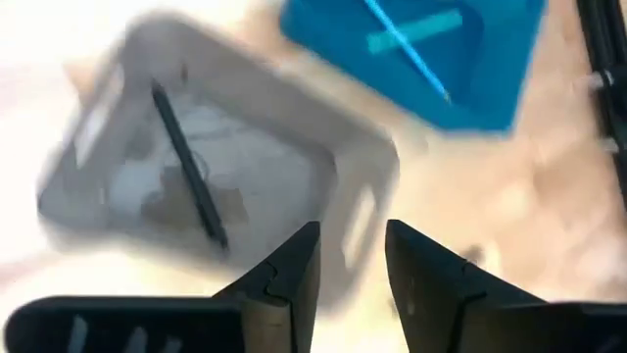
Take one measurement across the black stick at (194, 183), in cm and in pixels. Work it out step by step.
True size ~ 14.1 cm
Edge pixels: (153, 83), (221, 247)
Apparent size = sqrt((221 - 153)**2 + (247 - 83)**2) = 178 px
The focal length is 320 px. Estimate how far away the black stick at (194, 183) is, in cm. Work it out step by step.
Distance from the camera = focal length * true size / apparent size = 320 * 14.1 / 178 = 25.3 cm
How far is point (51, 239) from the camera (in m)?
0.22
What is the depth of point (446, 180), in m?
0.37
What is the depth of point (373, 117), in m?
0.33
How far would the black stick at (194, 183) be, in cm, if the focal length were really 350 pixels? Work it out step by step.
Distance from the camera = focal length * true size / apparent size = 350 * 14.1 / 178 = 27.7 cm
